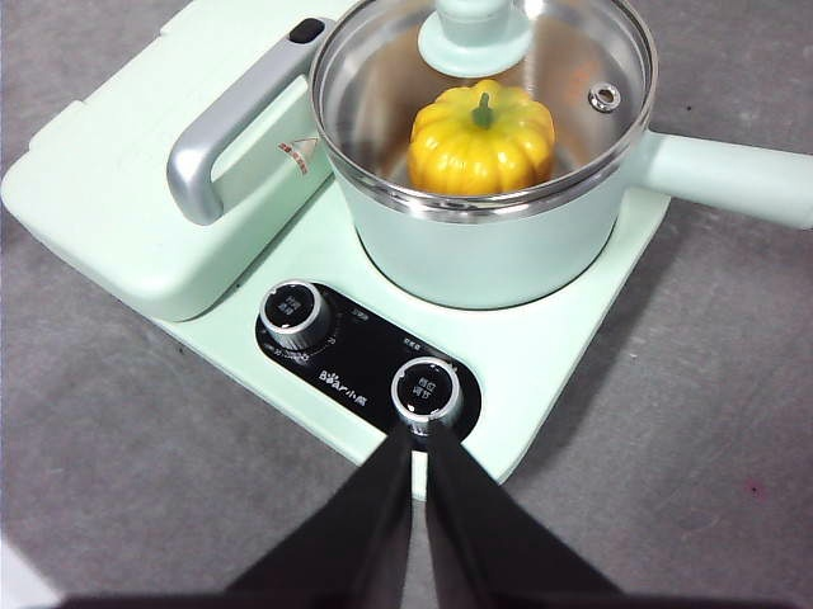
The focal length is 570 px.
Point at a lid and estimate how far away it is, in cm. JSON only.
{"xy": [602, 53], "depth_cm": 26.7}
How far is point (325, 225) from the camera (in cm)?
34.6
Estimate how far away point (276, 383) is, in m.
0.30
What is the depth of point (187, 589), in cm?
30.9
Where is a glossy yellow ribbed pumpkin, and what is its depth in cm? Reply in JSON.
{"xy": [484, 140], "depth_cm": 29.2}
